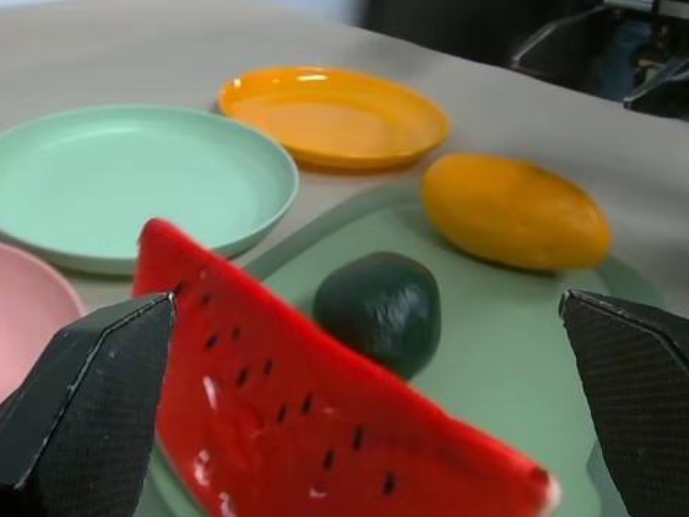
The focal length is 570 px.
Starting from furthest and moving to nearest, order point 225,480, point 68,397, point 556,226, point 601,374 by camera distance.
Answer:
1. point 556,226
2. point 225,480
3. point 601,374
4. point 68,397

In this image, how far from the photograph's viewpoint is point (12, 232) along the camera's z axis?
0.280 metres

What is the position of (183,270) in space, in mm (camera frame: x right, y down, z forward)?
(-52, 4, 182)

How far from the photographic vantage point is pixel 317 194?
38.8 cm

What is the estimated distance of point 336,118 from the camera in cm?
49.9

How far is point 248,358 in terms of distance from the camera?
170 mm

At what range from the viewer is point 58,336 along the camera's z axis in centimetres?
7.4

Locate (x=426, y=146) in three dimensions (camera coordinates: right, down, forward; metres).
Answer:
(0.062, -0.085, 0.442)

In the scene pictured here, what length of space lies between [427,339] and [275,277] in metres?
0.104

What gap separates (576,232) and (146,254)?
222 mm

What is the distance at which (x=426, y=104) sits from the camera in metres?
0.516

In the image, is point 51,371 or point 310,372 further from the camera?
point 310,372

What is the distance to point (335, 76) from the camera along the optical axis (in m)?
0.553

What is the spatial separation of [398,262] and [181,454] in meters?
0.115

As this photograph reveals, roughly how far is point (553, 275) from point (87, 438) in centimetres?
30.6

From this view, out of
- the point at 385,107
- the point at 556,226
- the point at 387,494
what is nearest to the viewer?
the point at 387,494

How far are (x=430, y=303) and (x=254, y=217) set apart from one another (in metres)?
0.150

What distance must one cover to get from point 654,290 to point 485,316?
11.8cm

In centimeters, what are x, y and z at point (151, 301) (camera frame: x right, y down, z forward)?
(-3.1, 0.7, 9.2)

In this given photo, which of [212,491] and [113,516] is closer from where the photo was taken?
[113,516]

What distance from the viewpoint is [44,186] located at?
34.4 cm

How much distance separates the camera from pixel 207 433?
17.8 cm

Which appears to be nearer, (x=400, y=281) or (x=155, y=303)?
(x=155, y=303)
